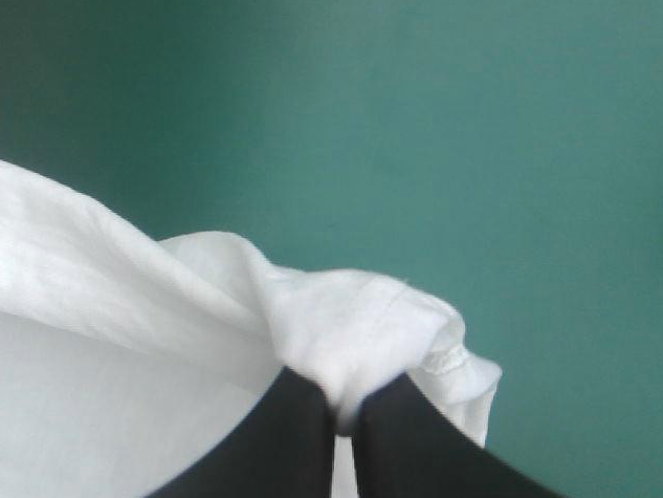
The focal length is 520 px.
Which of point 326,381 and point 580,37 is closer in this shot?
point 326,381

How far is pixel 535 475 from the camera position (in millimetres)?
245

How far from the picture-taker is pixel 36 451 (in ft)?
0.797

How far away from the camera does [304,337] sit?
0.108 metres

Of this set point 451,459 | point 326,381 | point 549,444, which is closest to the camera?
point 451,459

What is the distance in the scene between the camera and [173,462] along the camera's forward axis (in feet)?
0.797

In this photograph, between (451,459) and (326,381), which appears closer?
(451,459)

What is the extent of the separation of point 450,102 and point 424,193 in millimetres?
53

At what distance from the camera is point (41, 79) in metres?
0.274

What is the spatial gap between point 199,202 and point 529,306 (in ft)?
0.566

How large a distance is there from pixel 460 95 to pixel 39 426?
26.3cm

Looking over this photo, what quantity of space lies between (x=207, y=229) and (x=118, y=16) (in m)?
0.132

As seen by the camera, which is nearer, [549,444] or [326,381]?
[326,381]

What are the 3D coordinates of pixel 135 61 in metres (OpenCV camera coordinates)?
(-0.106, -0.101, 0.277)

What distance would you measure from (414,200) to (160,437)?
16.6 cm

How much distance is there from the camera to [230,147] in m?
0.269

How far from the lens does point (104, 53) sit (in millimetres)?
278

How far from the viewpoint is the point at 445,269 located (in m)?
0.259

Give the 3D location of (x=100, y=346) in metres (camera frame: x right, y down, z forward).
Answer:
(-0.110, 0.046, 0.251)

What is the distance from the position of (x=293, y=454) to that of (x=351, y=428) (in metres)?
0.025

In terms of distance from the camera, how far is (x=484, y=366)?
0.249m

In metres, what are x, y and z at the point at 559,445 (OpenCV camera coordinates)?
(0.106, 0.091, 0.247)

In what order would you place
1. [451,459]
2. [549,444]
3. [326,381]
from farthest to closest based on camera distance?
[549,444] → [326,381] → [451,459]
